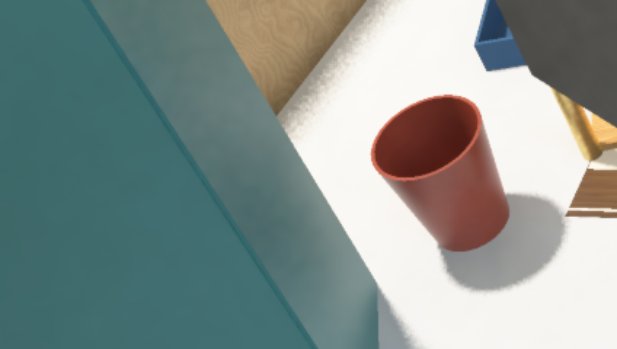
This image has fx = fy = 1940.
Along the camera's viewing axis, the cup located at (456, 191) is 1.4 m out.
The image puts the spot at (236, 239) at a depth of 1.2 m.
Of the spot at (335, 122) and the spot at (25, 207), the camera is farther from the spot at (335, 122).
